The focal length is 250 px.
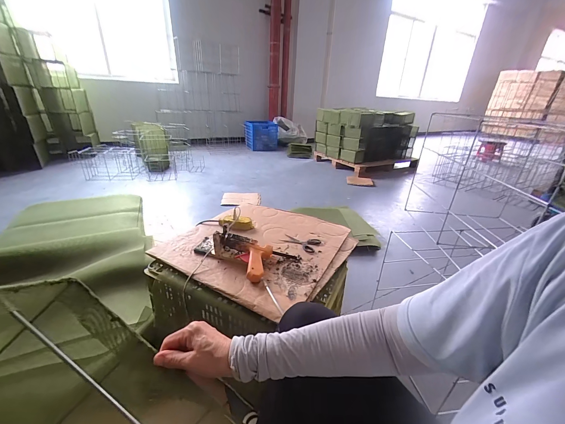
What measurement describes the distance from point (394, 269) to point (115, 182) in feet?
8.16

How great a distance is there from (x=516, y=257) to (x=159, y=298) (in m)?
0.87

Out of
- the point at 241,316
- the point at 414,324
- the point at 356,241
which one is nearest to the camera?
the point at 414,324

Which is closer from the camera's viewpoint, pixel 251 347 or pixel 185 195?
pixel 251 347

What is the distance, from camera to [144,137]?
7.883 feet

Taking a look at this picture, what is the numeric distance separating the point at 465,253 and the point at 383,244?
580 millimetres

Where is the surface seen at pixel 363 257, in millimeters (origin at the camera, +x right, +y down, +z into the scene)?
(462, 260, 1407)

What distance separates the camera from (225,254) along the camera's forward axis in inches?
31.45

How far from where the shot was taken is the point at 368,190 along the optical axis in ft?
8.08

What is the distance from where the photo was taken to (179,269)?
0.75 metres

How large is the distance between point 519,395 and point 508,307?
0.211 ft

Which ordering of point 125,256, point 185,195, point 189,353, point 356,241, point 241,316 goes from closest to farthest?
point 189,353
point 241,316
point 356,241
point 125,256
point 185,195

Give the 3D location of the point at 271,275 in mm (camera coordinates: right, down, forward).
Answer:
(-32, 188, 723)

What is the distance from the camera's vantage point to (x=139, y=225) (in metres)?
1.63

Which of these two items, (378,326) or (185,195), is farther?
(185,195)

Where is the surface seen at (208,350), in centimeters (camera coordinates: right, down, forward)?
(-9.9, 18.5, 32.9)

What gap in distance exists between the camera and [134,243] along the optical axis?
124.5 cm

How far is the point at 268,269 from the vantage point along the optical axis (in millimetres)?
751

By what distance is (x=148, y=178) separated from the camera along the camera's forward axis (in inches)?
97.07

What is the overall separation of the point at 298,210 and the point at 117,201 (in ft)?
4.32

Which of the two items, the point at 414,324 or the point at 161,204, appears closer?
the point at 414,324

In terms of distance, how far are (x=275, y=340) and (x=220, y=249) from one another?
496 millimetres

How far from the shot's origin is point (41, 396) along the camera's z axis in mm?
681
